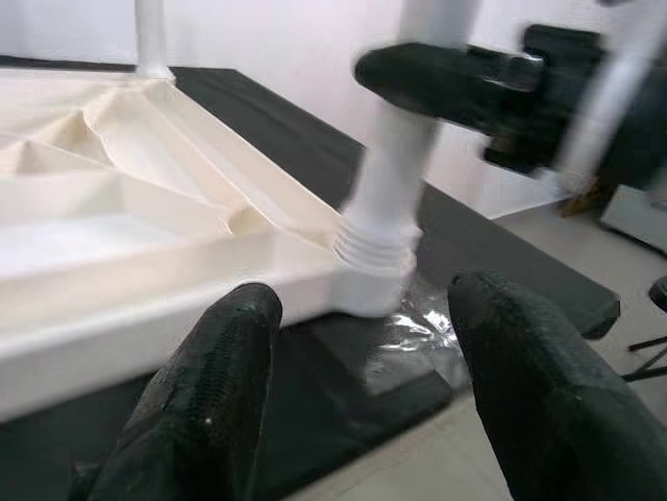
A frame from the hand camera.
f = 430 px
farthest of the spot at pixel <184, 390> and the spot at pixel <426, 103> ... The spot at pixel <426, 103>.
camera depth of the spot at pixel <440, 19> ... 18 centimeters.
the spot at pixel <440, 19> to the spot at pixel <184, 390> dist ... 18 centimeters.
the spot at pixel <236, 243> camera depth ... 23 centimeters.
